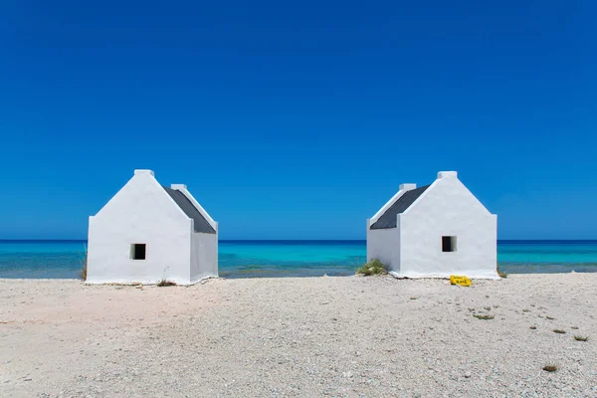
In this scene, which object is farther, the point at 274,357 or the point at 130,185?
the point at 130,185

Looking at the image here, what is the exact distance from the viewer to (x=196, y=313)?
12570 mm

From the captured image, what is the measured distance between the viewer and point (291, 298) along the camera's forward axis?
15.0 m

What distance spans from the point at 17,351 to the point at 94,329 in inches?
74.3

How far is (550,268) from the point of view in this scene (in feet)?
112

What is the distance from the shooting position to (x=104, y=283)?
18031 millimetres

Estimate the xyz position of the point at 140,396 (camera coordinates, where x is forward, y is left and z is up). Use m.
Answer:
(6.67, 2.33, -2.92)

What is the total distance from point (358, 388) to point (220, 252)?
70.0 meters

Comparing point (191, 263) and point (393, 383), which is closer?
point (393, 383)

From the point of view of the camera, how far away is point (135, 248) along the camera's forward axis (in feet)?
63.7

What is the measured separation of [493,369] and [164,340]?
21.4 feet

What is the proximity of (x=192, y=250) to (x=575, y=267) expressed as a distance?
3106 cm

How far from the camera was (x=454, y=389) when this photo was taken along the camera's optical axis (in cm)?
691

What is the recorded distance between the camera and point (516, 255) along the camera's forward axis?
194 ft

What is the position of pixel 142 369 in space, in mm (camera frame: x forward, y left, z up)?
(7844, 2703, -2962)

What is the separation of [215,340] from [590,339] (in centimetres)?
812

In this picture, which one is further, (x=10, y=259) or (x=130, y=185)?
(x=10, y=259)

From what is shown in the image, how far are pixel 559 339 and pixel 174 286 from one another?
13.1 m

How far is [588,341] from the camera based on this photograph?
31.6 feet

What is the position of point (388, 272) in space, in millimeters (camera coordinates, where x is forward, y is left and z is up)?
(20156, -4016, -3262)

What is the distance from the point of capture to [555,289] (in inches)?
672

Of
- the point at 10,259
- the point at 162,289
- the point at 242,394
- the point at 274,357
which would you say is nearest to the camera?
the point at 242,394

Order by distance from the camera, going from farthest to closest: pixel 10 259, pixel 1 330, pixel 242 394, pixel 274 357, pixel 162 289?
pixel 10 259 → pixel 162 289 → pixel 1 330 → pixel 274 357 → pixel 242 394
